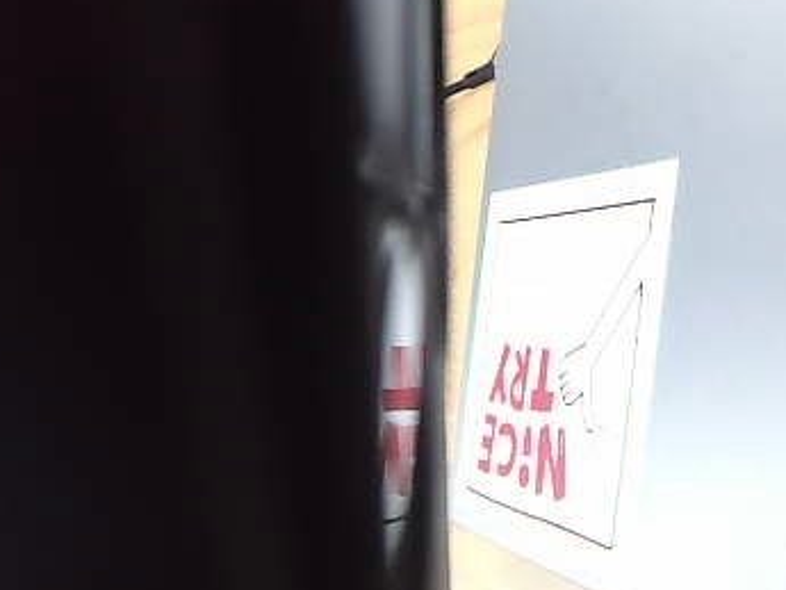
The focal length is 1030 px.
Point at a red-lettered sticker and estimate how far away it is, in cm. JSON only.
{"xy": [566, 351], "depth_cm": 25.0}
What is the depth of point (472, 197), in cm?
36.1
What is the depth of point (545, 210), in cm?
26.7
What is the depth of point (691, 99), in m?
0.215
